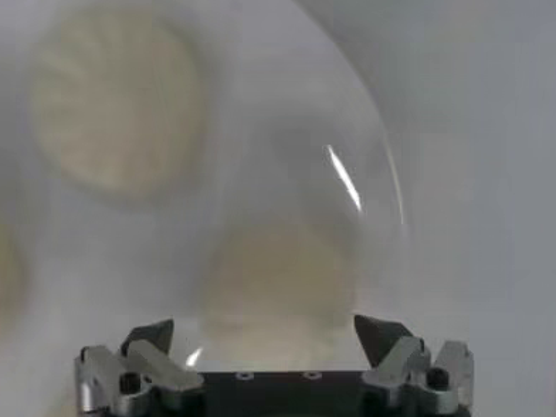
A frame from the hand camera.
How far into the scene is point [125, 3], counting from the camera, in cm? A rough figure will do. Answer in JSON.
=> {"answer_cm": 21}
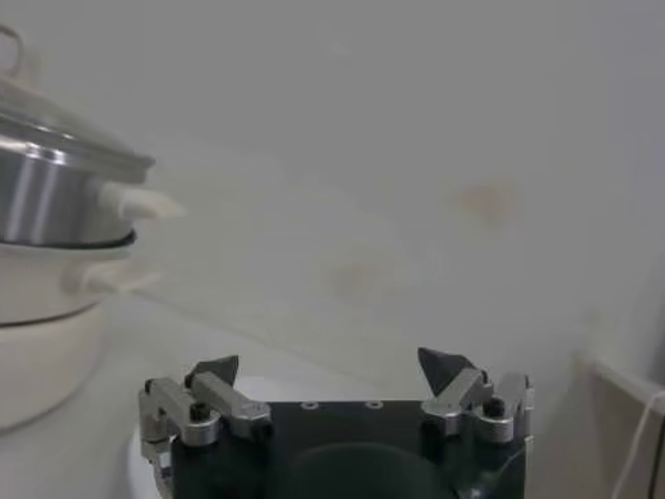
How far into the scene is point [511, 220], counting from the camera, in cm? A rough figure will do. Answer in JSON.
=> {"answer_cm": 68}
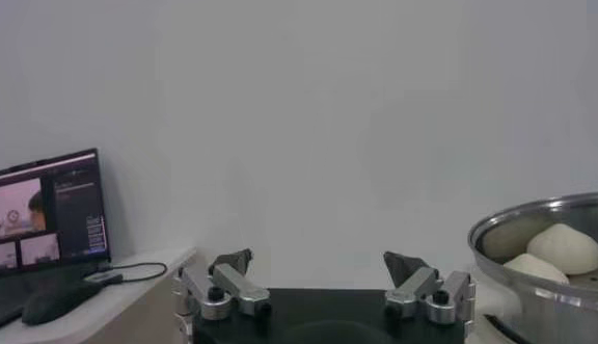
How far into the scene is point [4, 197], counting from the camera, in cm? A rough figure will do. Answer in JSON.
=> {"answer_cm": 77}
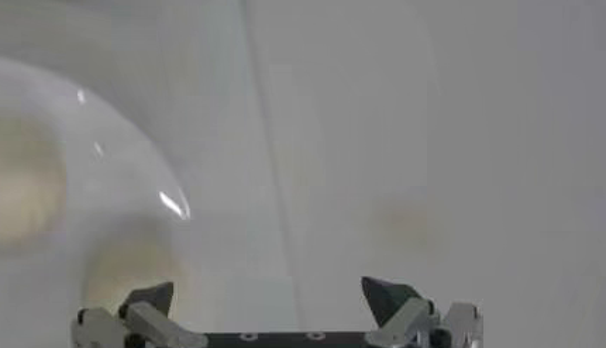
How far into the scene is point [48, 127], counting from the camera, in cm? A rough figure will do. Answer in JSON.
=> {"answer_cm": 31}
